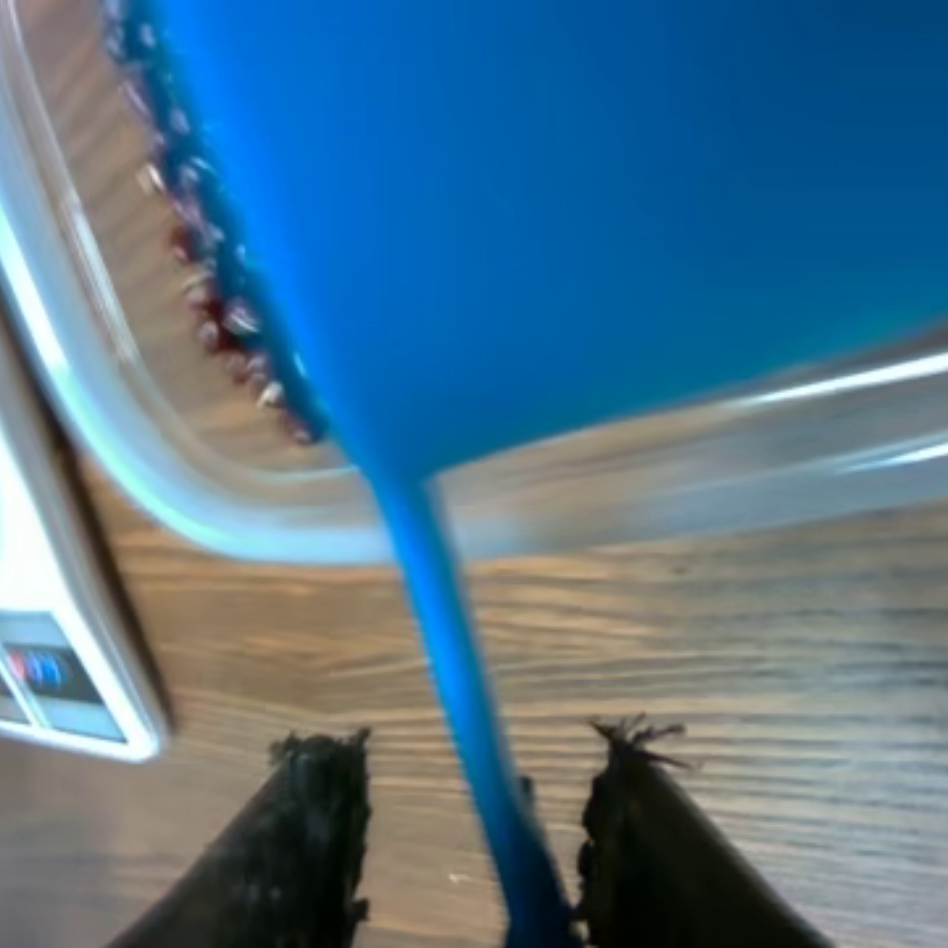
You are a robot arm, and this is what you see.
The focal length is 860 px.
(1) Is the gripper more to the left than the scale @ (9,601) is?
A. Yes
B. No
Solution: B
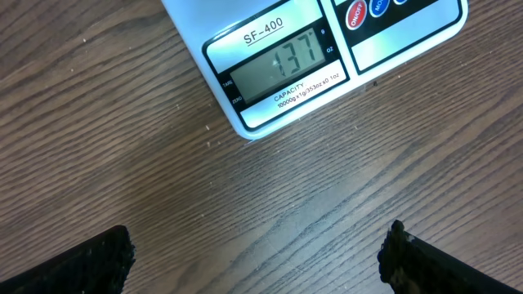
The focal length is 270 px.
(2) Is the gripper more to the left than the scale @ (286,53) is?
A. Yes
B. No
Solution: A
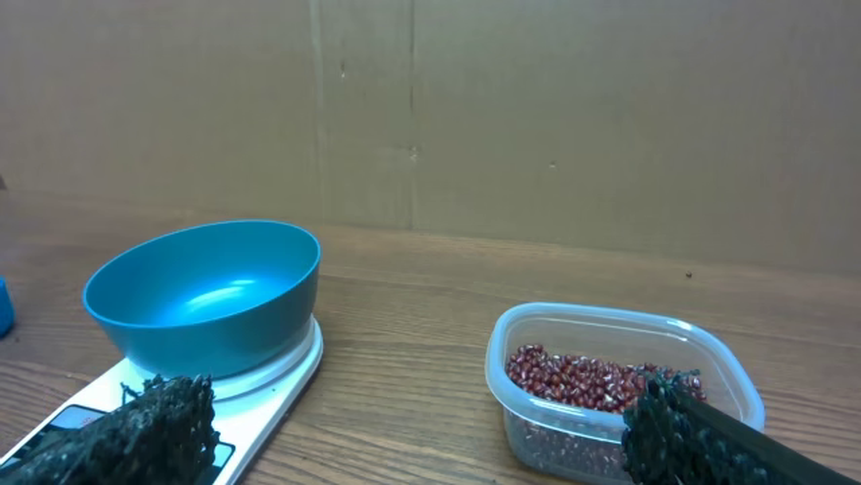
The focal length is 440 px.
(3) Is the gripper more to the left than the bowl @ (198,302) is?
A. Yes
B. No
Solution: B
